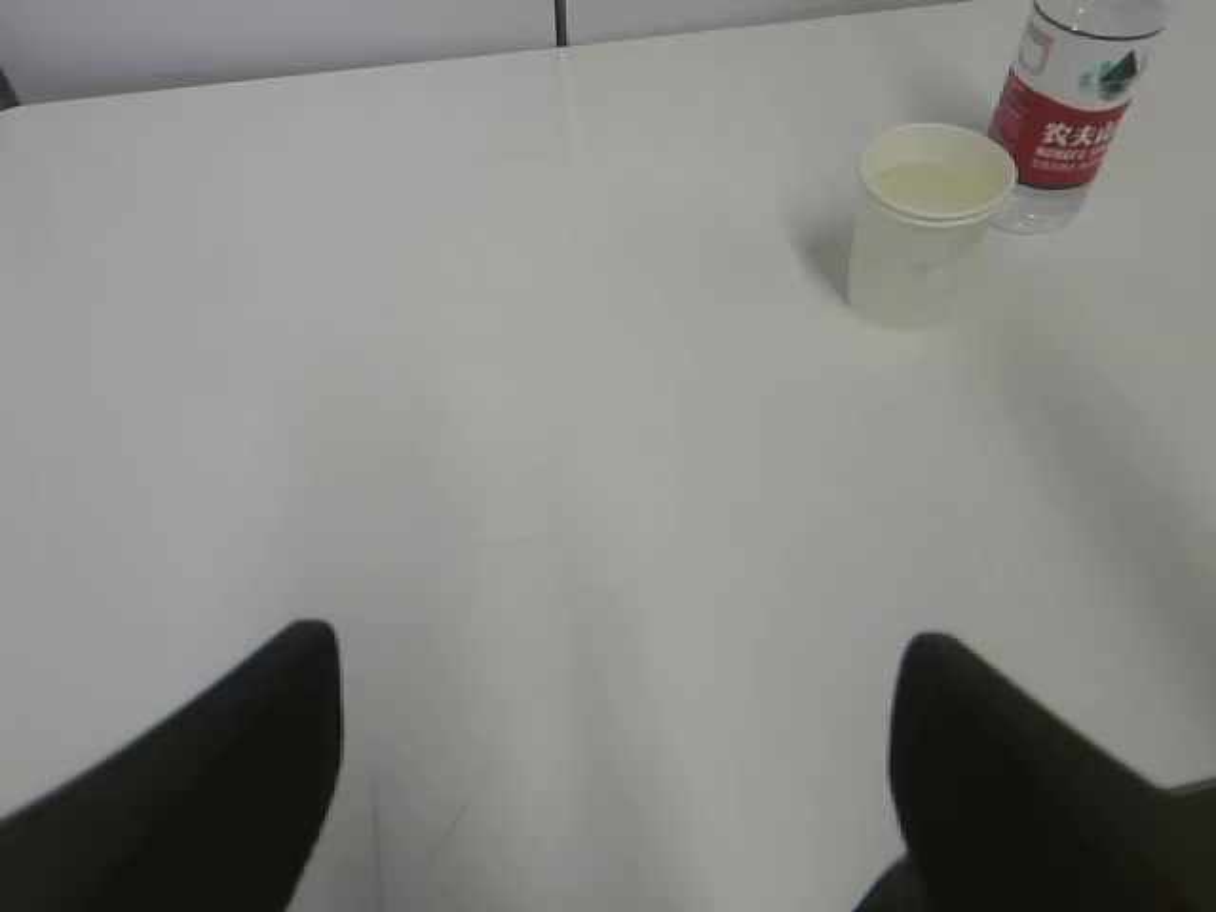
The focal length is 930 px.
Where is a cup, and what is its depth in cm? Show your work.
Position in the image: (928, 225)
Endpoints: (916, 325), (943, 124)
Span in the image = √((943 - 916)² + (325 - 124)²) = 203 px
Physical span ≈ 9.6 cm
Distance = focal length × physical span / span in the image = 930 × 9.6 / 203 = 44.0 cm
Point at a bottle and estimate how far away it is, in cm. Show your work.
Position in the image: (1068, 105)
Endpoints: (1004, 87), (1118, 128)
Span in the image = √((1118 - 1004)² + (128 - 87)²) = 121 px
Physical span ≈ 5.7 cm
Distance = focal length × physical span / span in the image = 930 × 5.7 / 121 = 43.8 cm
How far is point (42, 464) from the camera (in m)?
0.440
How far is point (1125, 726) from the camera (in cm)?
34.2
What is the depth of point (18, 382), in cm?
47.6
